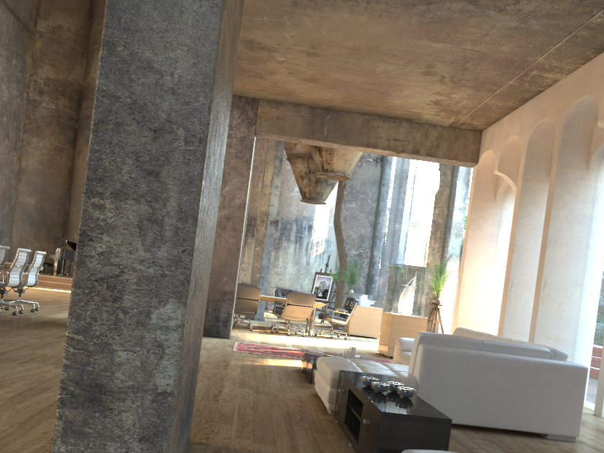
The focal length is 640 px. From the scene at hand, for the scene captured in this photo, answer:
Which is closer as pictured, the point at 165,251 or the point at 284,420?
the point at 165,251

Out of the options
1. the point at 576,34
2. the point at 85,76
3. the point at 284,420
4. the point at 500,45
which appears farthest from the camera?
the point at 85,76

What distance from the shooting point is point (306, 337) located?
40.9 ft

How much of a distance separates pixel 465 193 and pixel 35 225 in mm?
16434

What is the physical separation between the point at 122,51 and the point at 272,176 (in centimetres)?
1392

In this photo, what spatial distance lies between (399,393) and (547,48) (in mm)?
4977

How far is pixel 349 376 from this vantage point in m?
4.38

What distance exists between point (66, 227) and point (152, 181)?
23977 mm

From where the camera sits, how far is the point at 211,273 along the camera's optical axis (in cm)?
1010

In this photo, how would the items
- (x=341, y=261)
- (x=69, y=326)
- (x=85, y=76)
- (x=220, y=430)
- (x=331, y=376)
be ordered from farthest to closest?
(x=85, y=76) → (x=341, y=261) → (x=331, y=376) → (x=220, y=430) → (x=69, y=326)

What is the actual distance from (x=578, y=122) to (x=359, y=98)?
10.5 feet

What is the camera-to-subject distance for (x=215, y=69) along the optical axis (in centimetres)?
256

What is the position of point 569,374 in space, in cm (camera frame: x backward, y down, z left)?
(-494, 116, -211)

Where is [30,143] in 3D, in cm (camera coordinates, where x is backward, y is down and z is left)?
(-2363, -300, 990)

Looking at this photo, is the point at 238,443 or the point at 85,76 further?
the point at 85,76

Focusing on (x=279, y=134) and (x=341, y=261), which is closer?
(x=279, y=134)

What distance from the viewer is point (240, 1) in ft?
11.3

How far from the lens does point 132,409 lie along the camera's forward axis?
2412 millimetres

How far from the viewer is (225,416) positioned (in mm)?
4266

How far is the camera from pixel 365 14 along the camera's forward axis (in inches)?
272

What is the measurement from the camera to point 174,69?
2542 mm

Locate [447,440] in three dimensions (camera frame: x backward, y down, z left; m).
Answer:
(-3.16, 1.09, -0.74)

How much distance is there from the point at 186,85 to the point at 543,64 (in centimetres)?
615
